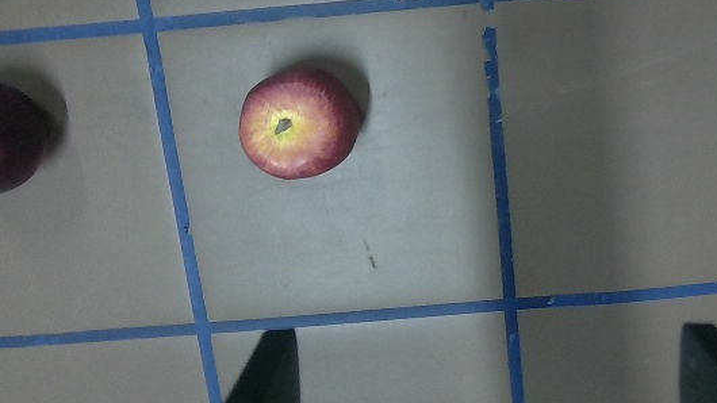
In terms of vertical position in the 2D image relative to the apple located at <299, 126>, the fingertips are further down.
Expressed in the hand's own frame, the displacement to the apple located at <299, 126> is 0.101 m left, 0.023 m up and 0.241 m forward.
